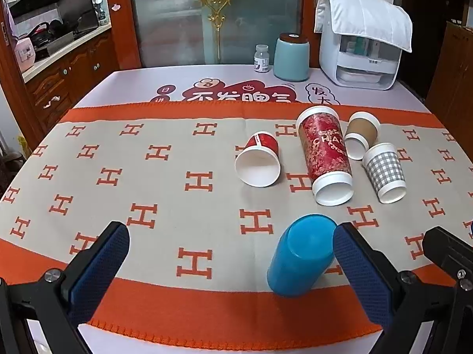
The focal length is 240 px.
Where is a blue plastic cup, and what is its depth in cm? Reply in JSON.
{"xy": [302, 257], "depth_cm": 18.9}
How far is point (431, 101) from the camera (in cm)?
157.6
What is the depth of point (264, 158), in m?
0.346
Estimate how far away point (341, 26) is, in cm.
50.9
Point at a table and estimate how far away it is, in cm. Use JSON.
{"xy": [151, 180], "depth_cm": 38.6}
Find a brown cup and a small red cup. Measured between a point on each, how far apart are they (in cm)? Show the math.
Brown cup: at (360, 134), depth ≈ 38.5 cm
Small red cup: at (258, 159), depth ≈ 35.0 cm
Offset in the image plane ≈ 19.7 cm
Depth offset = 38.5 - 35.0 = 3.5 cm
Total distance = sqrt(offset in the image plane^2 + depth offset^2) = sqrt(19.7^2 + 3.5^2) = 20.0 cm
